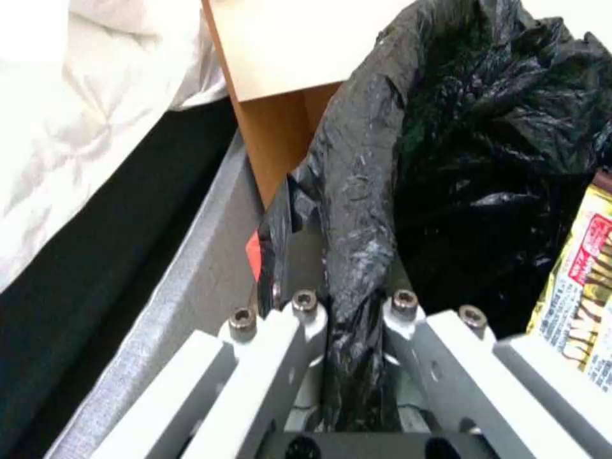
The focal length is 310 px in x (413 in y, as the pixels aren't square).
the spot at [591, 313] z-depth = 6.8 inches
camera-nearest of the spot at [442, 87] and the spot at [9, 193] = the spot at [442, 87]
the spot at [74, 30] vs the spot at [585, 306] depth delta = 5.2 inches
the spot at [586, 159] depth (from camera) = 6.8 inches
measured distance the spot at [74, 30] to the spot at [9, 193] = 5.2 inches
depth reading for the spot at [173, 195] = 19.5 inches
